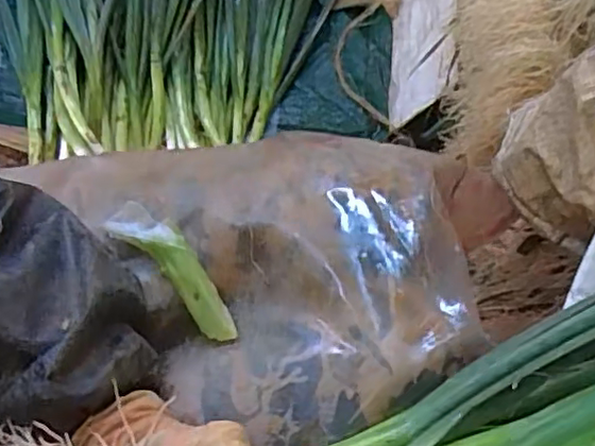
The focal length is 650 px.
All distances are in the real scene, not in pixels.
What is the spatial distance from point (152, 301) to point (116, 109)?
48.1 centimetres

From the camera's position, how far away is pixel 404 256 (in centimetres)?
37.4

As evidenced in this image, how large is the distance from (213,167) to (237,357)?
130mm

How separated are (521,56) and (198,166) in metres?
0.293

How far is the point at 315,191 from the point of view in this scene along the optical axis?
397mm

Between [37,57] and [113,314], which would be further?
[37,57]

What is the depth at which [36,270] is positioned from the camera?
1.180 ft

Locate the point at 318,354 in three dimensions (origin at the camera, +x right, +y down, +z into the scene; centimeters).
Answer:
(1.1, 7.1, 35.2)

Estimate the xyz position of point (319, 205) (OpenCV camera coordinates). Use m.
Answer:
(0.013, -0.011, 0.393)

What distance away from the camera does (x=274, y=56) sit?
0.893 meters

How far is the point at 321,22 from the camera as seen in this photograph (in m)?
0.913

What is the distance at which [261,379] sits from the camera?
1.179 ft

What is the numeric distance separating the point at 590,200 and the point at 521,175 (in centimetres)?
5.6

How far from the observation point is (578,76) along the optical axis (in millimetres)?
392

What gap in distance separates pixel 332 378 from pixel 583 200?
0.198 m

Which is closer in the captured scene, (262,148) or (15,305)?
(15,305)

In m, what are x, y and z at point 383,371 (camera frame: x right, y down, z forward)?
(0.045, 0.077, 0.339)

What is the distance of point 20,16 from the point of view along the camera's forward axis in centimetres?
89.1

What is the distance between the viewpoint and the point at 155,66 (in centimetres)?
83.4

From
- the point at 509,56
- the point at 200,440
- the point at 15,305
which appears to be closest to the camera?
the point at 200,440

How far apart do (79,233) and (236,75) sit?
1.669 feet

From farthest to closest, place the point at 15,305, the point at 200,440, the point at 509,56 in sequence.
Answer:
1. the point at 509,56
2. the point at 15,305
3. the point at 200,440
